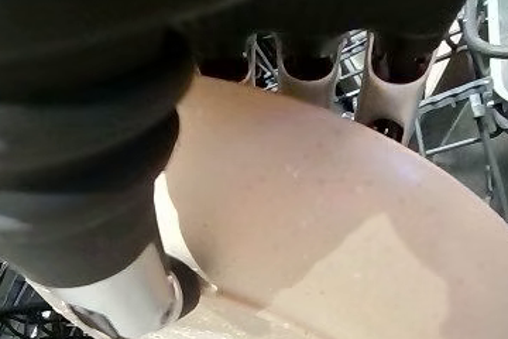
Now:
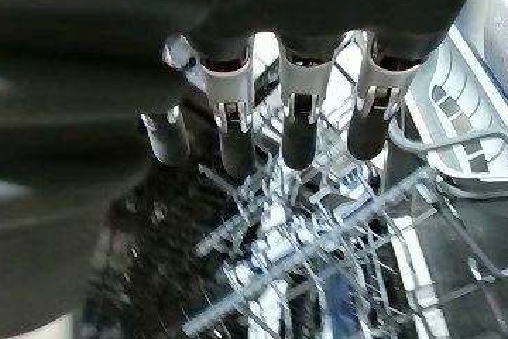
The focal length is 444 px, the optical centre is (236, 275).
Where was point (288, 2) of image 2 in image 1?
on the gripper
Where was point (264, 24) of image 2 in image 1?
on the gripper
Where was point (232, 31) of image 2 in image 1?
on the gripper
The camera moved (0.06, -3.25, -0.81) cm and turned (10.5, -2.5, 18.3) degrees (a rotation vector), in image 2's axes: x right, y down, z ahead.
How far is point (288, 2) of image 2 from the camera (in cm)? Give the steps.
Same point in image 1: it moves with the camera, so can't triangulate
Estimated depth ≈ 6.3 cm
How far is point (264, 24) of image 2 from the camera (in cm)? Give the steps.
Same point in image 1: it moves with the camera, so can't triangulate
Estimated depth ≈ 6.7 cm
